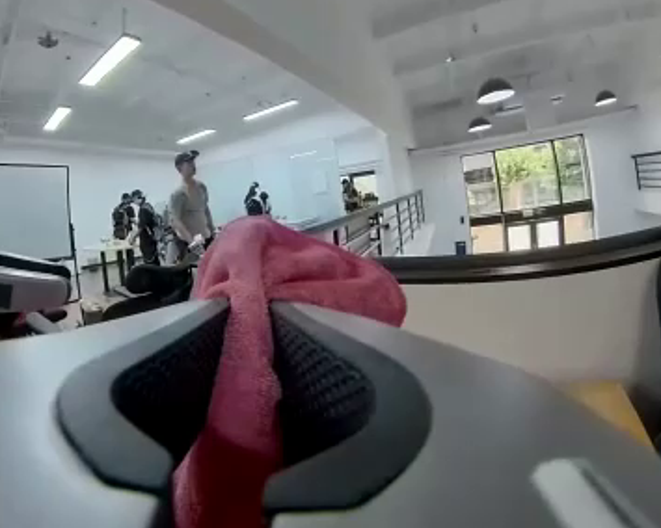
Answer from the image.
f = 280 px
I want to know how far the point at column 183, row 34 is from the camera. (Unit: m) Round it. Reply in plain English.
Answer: It's 2.5 m away.
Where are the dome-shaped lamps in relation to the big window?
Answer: The dome-shaped lamps hang from the ceiling, higher up than the big window.
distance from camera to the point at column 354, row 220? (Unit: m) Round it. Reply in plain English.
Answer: I'd say 2.6 m.
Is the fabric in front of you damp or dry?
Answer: I can't tell from the photo whether the fabric is damp or dry.
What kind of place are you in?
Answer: A large, bright indoor room with white walls
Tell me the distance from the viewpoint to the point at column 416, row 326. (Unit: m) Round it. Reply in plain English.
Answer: 0.7 m, roughly.
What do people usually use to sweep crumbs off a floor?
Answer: A broom and dustpan
